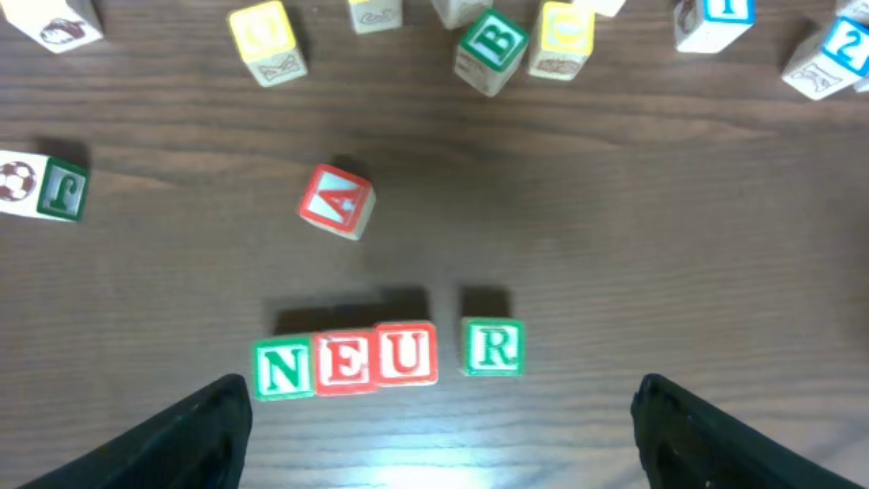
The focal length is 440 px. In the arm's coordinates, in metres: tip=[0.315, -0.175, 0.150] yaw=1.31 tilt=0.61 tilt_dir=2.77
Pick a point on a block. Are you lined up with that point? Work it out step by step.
Block: pixel (261, 27)
Going straight down, the gripper lands at: (414, 349)
Offset right in the image ≈ -0.086 m
Offset up in the image ≈ 0.168 m
Image right, in the arm's axes = (cos(yaw), sin(yaw)) = (cos(1.31), sin(1.31)) = (0.258, 0.966)
Image up, in the arm's axes = (-sin(yaw), cos(yaw)) = (-0.966, 0.258)
Move = offset right · image right + offset up · image up = -0.086 · (0.258, 0.966) + 0.168 · (-0.966, 0.258) = (-0.184, -0.040) m
New position = tip + move = (0.315, -0.175) + (-0.184, -0.040) = (0.131, -0.215) m
Length of the move = √((-0.184)² + (-0.040)²) = 0.188 m
Lined up (within 0.02 m)? 0.188 ≥ 0.02, so no
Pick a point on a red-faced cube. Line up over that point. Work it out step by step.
Red-faced cube: pixel (405, 338)
Going straight down, the gripper lands at: (414, 349)
Offset right in the image ≈ -0.005 m
Offset up in the image ≈ 0.005 m
Image right, in the arm's axes = (cos(yaw), sin(yaw)) = (cos(1.31), sin(1.31)) = (0.258, 0.966)
Image up, in the arm's axes = (-sin(yaw), cos(yaw)) = (-0.966, 0.258)
Move = offset right · image right + offset up · image up = -0.005 · (0.258, 0.966) + 0.005 · (-0.966, 0.258) = (-0.006, -0.004) m
New position = tip + move = (0.315, -0.175) + (-0.006, -0.004) = (0.309, -0.179) m
Length of the move = √((-0.006)² + (-0.004)²) = 0.007 m
Already lined up (within 0.02 m)? 0.007 < 0.02, so yes
